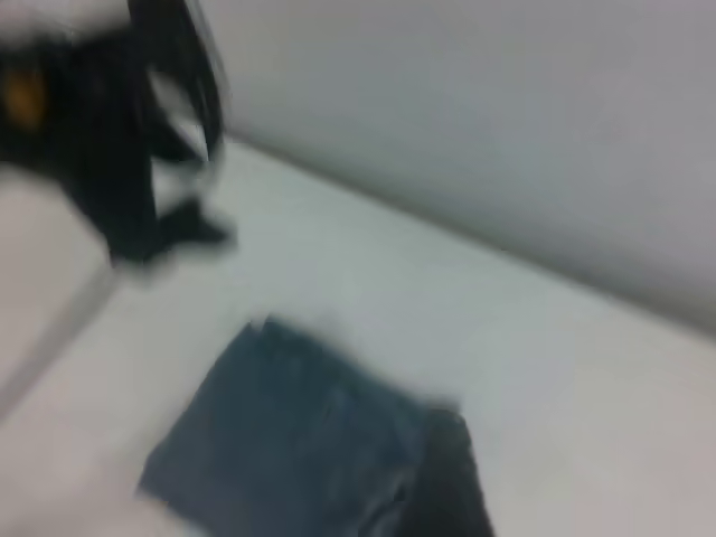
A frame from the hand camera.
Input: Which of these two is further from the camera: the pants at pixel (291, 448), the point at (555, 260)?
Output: The point at (555, 260)
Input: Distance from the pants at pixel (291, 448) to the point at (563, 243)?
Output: 38.3 centimeters
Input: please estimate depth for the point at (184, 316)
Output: 77.1 centimeters
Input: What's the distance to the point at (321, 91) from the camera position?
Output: 77.7 centimeters
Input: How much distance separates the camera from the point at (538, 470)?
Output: 63.7 centimeters
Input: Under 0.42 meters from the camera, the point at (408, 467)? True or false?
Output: False
